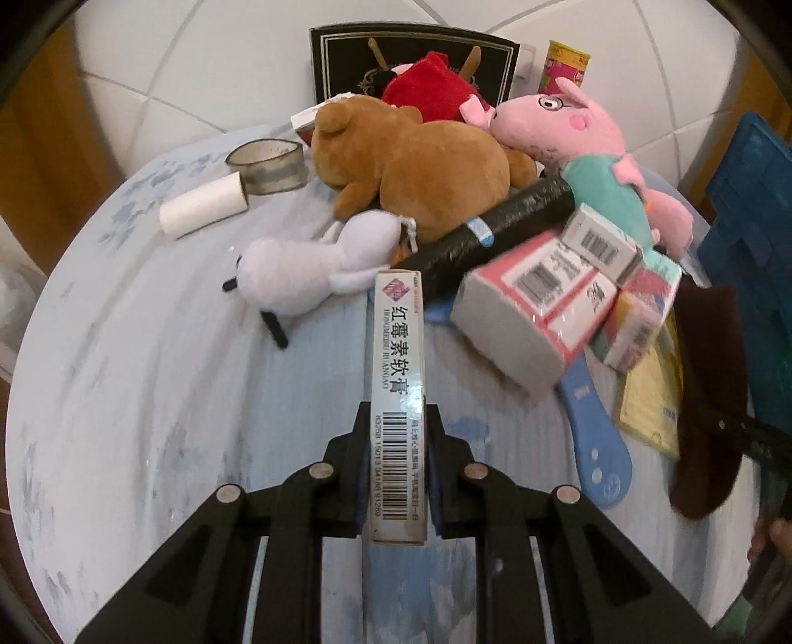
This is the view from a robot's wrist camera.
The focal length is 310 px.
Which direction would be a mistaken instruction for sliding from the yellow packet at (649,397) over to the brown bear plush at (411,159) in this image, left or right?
right

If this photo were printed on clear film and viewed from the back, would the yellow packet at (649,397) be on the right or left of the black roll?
left

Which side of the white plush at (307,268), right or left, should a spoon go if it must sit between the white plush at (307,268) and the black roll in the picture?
right

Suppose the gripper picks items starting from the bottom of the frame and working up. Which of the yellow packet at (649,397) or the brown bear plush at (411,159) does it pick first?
the yellow packet

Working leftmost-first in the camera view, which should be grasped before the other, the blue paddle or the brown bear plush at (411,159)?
the brown bear plush

